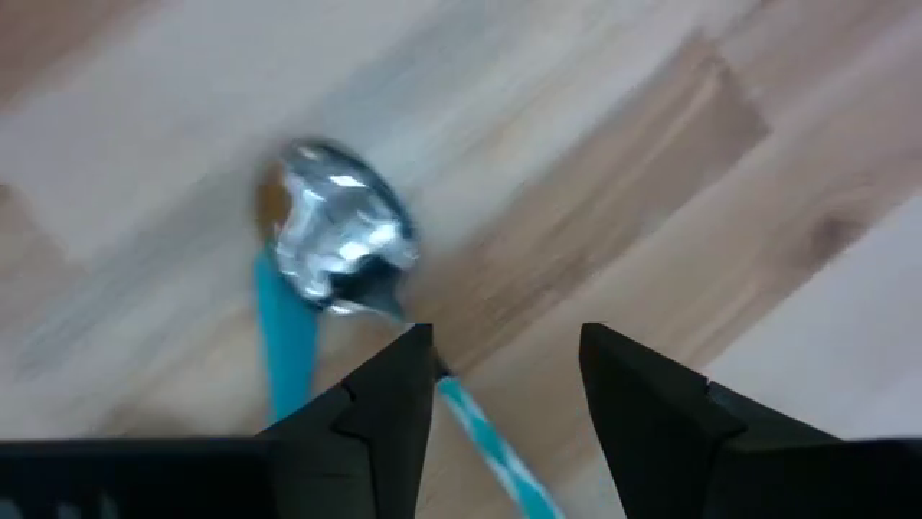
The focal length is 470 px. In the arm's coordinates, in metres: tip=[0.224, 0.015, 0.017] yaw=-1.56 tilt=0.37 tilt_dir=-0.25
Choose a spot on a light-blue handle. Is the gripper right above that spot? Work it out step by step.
Light-blue handle: pixel (285, 315)
Going straight down, the gripper lands at: (491, 329)
Gap right in the picture ≈ -0.059 m
Gap up in the picture ≈ 0.005 m
Picture right, in the arm's axes = (cos(yaw), sin(yaw)) = (cos(-1.56), sin(-1.56)) = (0.011, -1.000)
Picture up, in the arm's axes = (-sin(yaw), cos(yaw)) = (1.000, 0.011)
Move = gap right × picture right + gap up × picture up = -0.059 × (0.011, -1.000) + 0.005 × (1.000, 0.011) = (0.004, 0.059) m
Goal = tip + move = (0.224, 0.015) + (0.004, 0.059) = (0.228, 0.074) m
Length of the move = √(0.004² + 0.059²) = 0.059 m
Lined up (within 0.02 m)? 0.059 ≥ 0.02, so no
